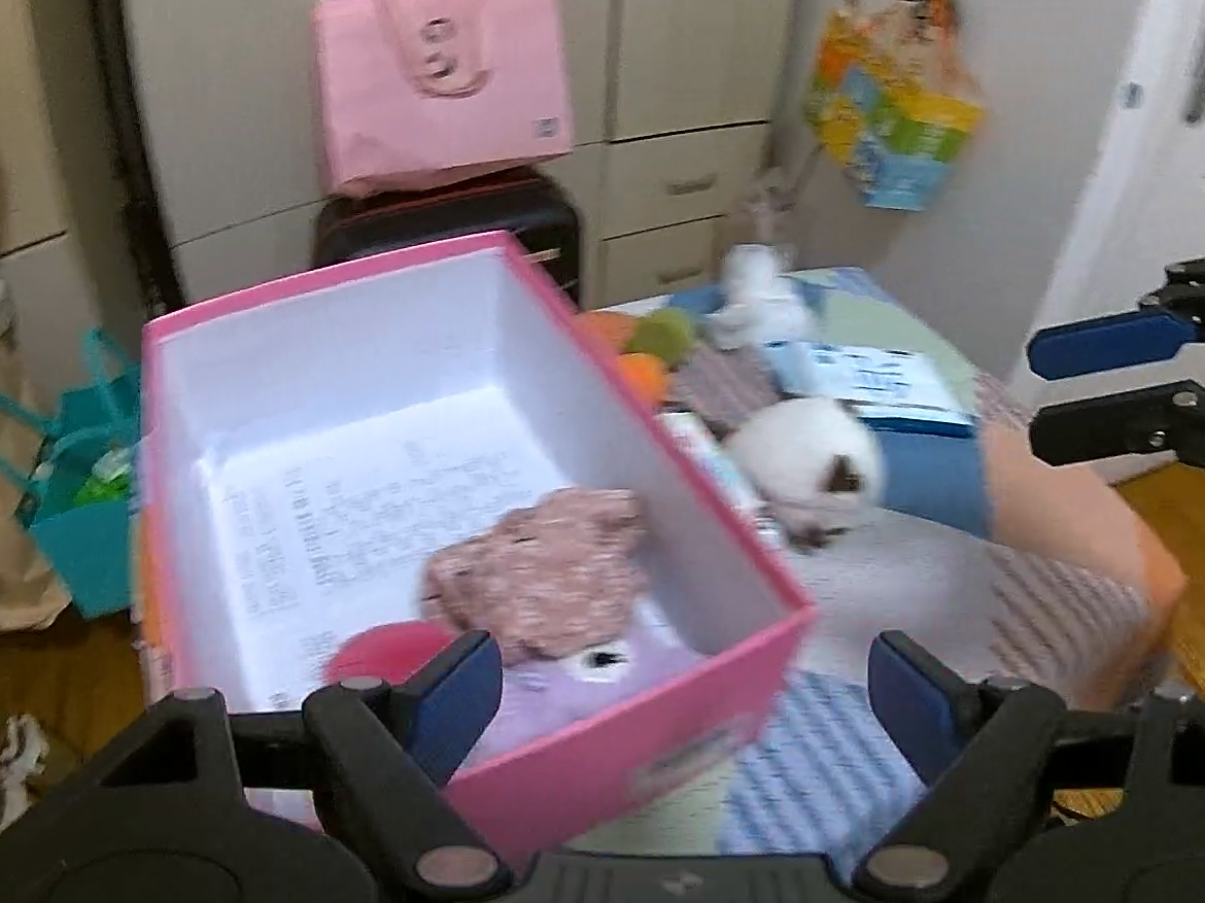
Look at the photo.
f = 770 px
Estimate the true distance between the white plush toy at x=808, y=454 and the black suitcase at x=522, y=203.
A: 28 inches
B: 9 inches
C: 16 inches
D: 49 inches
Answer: A
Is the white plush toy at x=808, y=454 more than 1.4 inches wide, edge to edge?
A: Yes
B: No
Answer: A
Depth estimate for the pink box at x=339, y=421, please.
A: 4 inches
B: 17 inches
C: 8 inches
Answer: B
